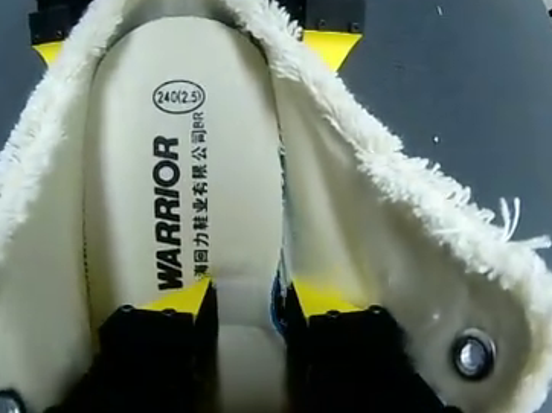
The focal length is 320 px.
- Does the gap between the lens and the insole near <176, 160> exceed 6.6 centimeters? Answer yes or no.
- yes
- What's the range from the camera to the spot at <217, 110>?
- I'd estimate 9.9 centimeters.
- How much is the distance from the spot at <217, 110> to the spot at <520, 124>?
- 17.2 centimeters or so.
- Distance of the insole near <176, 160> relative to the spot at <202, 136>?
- approx 1.2 centimeters
